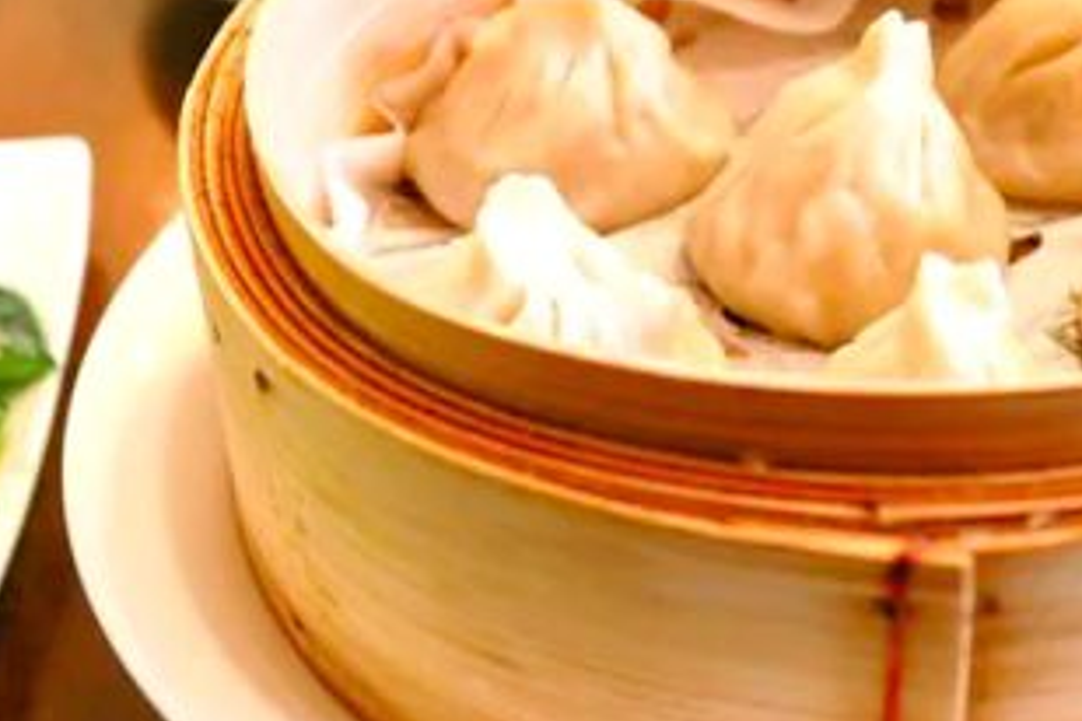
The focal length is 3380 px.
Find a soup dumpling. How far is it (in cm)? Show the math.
Pixel: (558, 281)
Endpoints: (439, 246), (719, 344)
Span in pixels = √((719 - 439)² + (344 - 246)²) = 297 px
True span ≈ 4.6 cm
Distance = focal length · true span / span in pixels = 3380 · 4.6 / 297 = 52.4 cm
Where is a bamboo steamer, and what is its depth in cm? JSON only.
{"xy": [936, 572], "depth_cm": 42.1}
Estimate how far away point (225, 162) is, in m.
0.502
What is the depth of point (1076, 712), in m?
0.440
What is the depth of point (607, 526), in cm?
43.2
